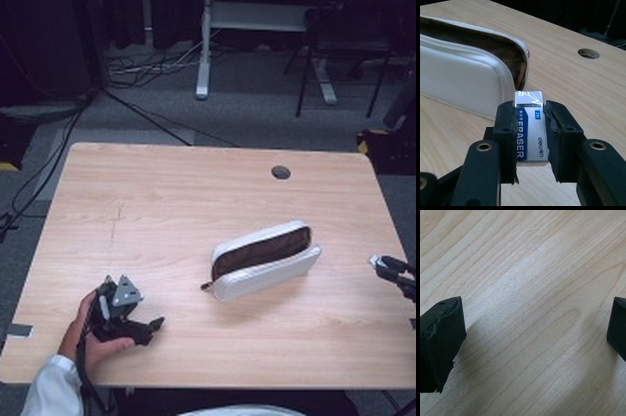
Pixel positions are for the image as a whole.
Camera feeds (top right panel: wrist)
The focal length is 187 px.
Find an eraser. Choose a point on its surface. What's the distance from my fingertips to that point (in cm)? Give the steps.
Where the fingertips would meet: at (529, 113), depth ≈ 11.2 cm
Eraser: at (529, 126), depth ≈ 8.7 cm
Forward = object depth − fingertip depth = 8.7 − 11.2 = -2.5 cm
Right of the fingertips ≈ -0.2 cm
Down from the fingertips ≈ 0.5 cm
Straight-line distance = √(forward² + right² + down²) = √((-2.5)² + (-0.2)² + 0.5²) = 2.6 cm
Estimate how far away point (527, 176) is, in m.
0.212
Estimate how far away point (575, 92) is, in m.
0.322
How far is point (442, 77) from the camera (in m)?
0.242
